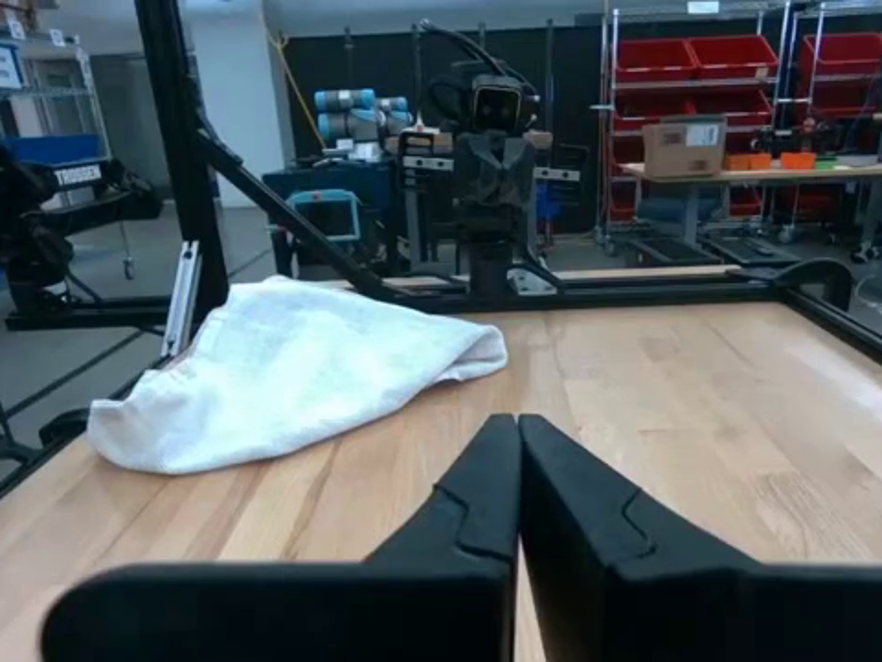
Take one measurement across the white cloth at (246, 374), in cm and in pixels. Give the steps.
True size: about 31.6 cm
Edge pixels: (88, 436), (412, 310)
Size in pixels = sqrt((412 - 88)^2 + (436 - 310)^2) = 348 px
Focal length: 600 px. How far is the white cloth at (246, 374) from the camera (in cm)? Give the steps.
Distance from the camera = focal length * true size / size in pixels = 600 * 31.6 / 348 = 54.5 cm
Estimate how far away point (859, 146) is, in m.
3.72
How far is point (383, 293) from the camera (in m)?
0.77
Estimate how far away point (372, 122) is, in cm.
303.3
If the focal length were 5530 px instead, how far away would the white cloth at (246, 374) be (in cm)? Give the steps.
Distance from the camera = focal length * true size / size in pixels = 5530 * 31.6 / 348 = 502.1 cm
